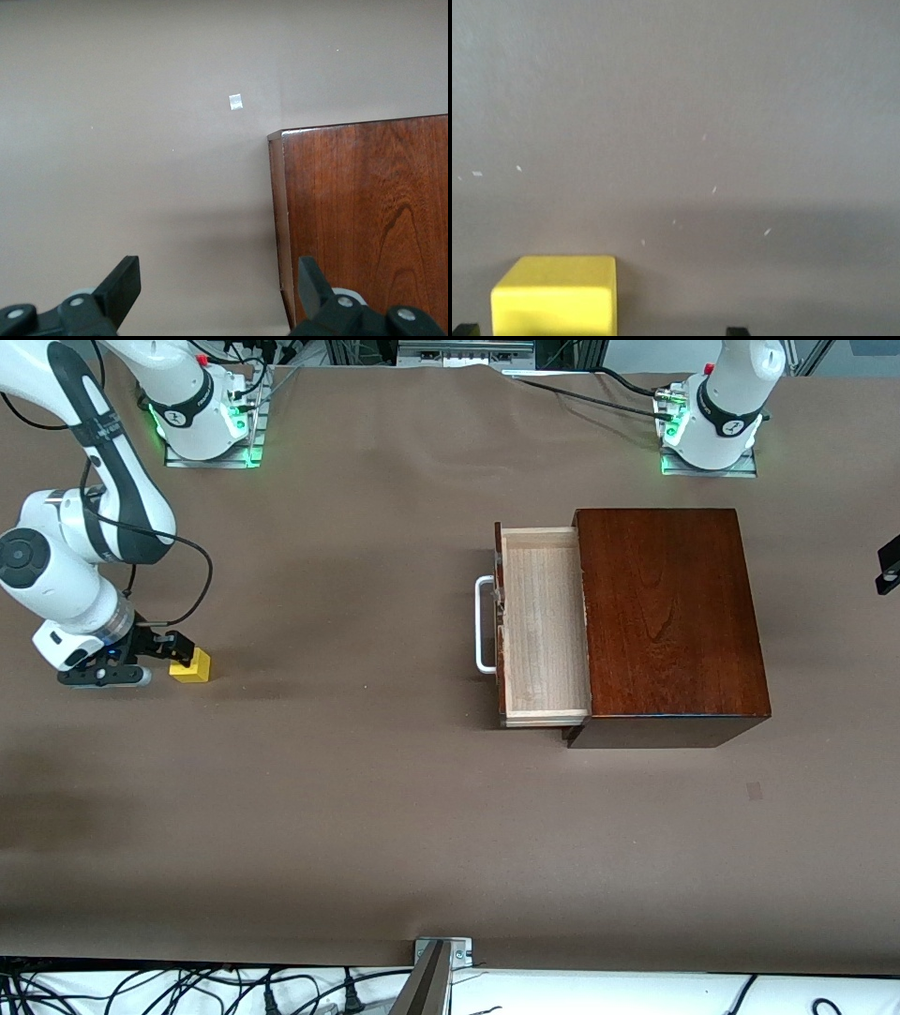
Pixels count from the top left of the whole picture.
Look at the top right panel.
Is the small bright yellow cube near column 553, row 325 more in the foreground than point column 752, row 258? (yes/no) Yes
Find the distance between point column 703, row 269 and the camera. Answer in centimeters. Close to 21.9 cm.
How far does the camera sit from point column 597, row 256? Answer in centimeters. Close to 21.2 cm.
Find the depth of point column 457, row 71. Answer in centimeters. About 19.9 cm.
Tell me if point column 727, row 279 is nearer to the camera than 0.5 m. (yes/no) Yes
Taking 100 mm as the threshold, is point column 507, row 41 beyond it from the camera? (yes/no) Yes
